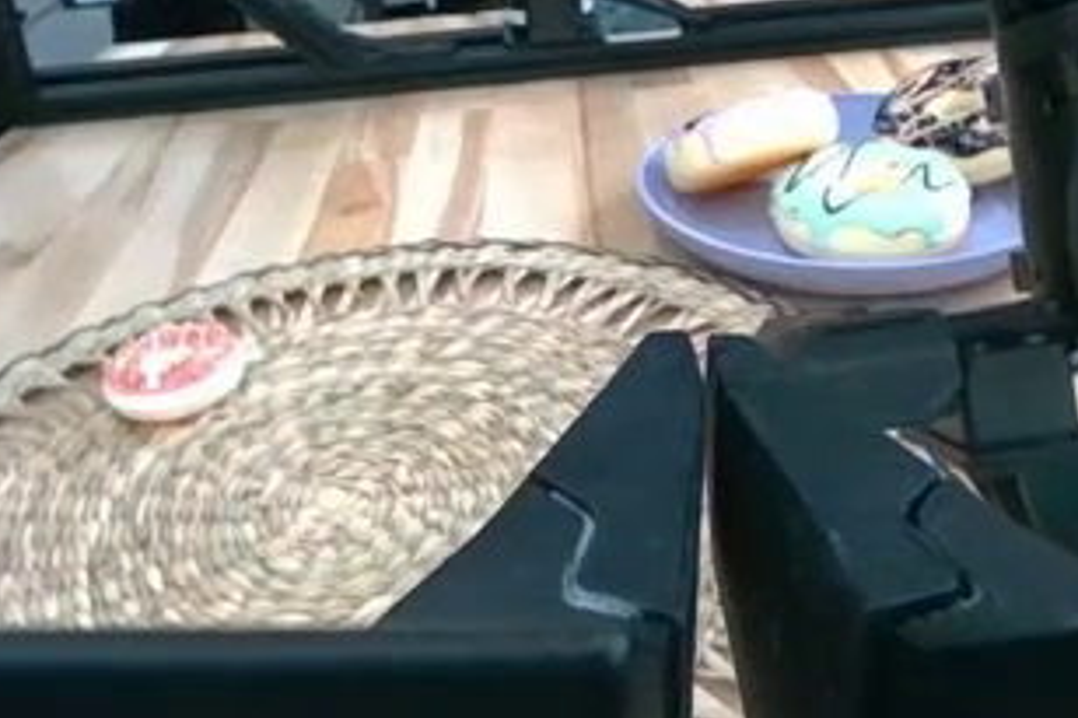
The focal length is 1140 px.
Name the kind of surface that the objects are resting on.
a wooden tabletop
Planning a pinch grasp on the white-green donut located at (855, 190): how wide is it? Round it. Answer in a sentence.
The true width of the white-green donut located at (855, 190) is 8 cm.
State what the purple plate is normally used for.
It is normally used for holding or serving food.
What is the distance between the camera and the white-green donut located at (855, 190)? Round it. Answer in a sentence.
From the viewpoint of this photo, the white-green donut located at (855, 190) is 47 cm away.
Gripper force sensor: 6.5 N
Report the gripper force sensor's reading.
6.5 N
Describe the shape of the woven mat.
round
